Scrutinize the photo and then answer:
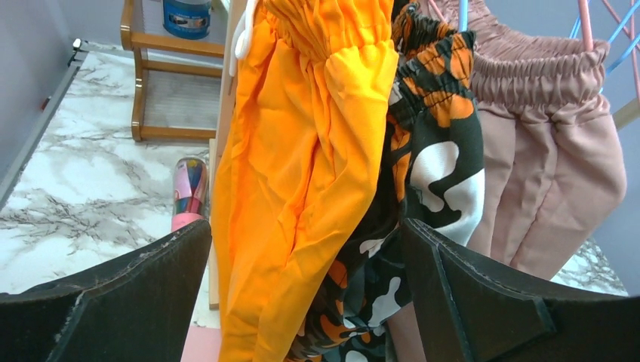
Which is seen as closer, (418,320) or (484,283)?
(484,283)

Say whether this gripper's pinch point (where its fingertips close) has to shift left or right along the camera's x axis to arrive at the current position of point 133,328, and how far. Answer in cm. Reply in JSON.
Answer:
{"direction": "left", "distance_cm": 4.3}

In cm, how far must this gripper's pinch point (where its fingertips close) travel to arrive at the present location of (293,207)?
3.8

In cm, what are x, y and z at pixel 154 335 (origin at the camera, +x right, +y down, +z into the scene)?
(-5.0, 4.5, 9.6)

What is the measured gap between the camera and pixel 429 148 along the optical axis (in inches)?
5.38

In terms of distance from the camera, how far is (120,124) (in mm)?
527

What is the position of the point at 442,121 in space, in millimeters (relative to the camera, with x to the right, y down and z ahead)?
(50, -27, 136)

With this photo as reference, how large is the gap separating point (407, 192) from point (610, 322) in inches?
3.90

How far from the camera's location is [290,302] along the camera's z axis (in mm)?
177

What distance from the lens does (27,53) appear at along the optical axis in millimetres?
491

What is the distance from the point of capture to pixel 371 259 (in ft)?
0.56

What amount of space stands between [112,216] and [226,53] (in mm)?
302

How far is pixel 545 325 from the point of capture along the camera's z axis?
0.182 ft

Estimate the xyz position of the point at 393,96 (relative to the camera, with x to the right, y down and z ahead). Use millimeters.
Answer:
(32, -40, 149)

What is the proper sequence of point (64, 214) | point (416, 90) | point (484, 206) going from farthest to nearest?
point (64, 214) > point (484, 206) > point (416, 90)

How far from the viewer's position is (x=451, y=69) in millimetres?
135

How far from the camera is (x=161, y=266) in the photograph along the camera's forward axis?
3.96 inches

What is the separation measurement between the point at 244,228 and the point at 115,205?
0.28 m

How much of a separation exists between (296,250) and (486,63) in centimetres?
18.1

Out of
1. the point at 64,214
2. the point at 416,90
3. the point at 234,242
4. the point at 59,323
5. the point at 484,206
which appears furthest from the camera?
the point at 64,214

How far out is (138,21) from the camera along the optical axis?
1.482ft

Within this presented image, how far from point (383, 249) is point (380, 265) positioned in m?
0.01

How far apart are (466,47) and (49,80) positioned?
2.243 ft

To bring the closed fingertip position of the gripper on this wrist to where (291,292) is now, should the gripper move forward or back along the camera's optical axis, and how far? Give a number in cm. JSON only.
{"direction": "forward", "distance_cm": 2.4}

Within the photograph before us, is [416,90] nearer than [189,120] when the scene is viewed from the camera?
Yes

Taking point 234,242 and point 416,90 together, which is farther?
point 234,242

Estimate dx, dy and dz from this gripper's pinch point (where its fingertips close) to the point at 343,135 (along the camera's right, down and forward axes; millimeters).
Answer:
(16, -41, -5)
